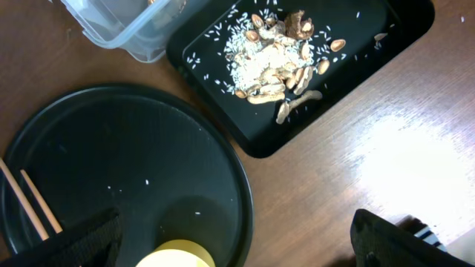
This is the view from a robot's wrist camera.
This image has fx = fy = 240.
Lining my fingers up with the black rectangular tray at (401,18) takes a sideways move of 207 millimeters to the right.
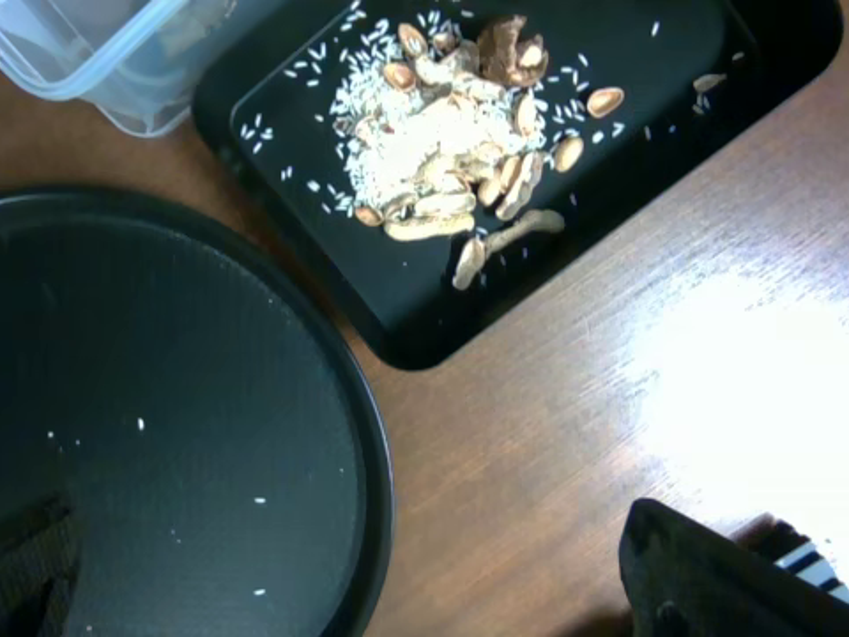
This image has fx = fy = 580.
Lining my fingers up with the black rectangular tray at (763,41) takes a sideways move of 215 millimeters to the right.
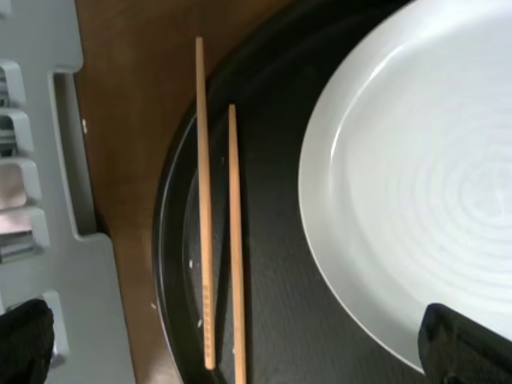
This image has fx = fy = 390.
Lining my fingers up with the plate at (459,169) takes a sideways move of 108 millimeters to the right.
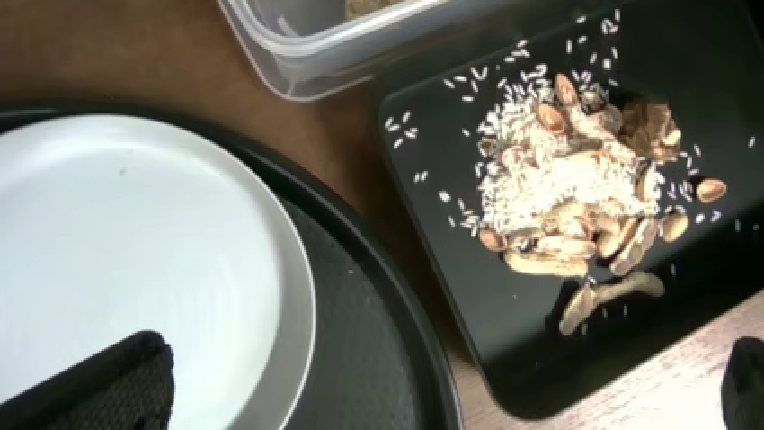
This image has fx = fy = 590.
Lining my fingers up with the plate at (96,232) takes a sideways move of 165 millimeters to the left.
